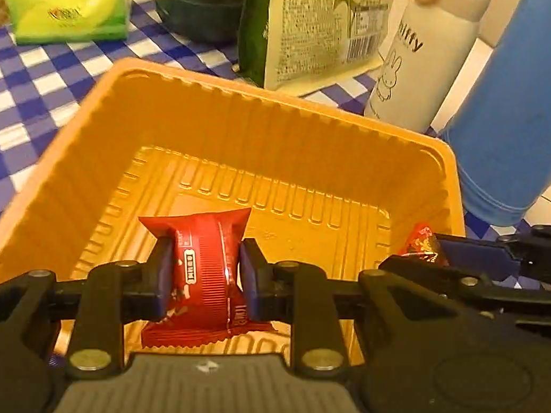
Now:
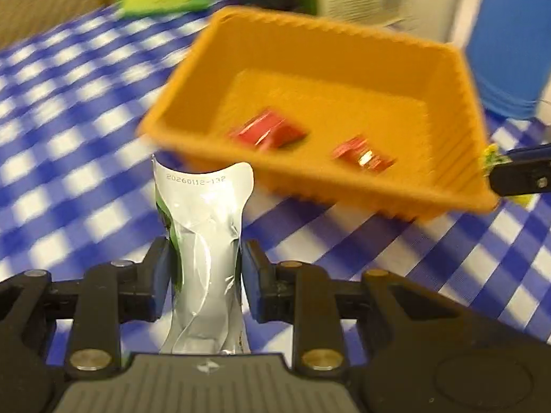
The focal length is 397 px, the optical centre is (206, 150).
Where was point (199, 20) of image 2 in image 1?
[109, 54]
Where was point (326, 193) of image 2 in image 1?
hidden
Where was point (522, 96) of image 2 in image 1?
[512, 202]
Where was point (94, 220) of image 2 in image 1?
out of view
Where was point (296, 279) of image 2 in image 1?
on the gripper
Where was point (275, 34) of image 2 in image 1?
[193, 103]
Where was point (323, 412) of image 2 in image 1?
on the gripper
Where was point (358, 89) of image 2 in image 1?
[301, 184]
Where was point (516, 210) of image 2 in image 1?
hidden
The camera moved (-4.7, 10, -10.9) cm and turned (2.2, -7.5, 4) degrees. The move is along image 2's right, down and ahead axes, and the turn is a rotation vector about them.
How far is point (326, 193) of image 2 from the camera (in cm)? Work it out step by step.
Match in image 1: hidden, so can't triangulate
Depth ≈ 30.0 cm
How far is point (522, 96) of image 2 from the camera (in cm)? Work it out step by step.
Match in image 1: (512, 202)
Lens distortion: too large to triangulate
Depth ≈ 35.3 cm
